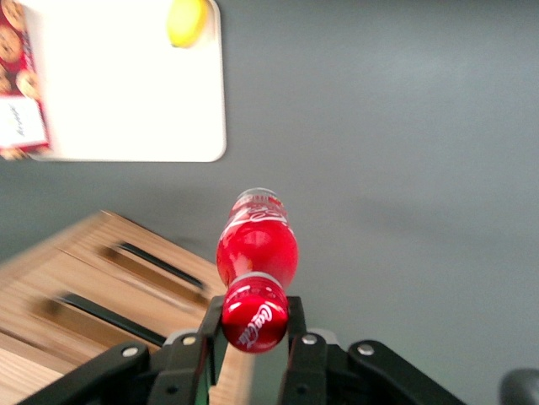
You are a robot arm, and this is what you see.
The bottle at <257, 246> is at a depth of 17.5 centimeters.
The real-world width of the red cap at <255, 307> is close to 2.5 centimeters.
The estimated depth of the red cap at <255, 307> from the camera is 12.4 centimeters.
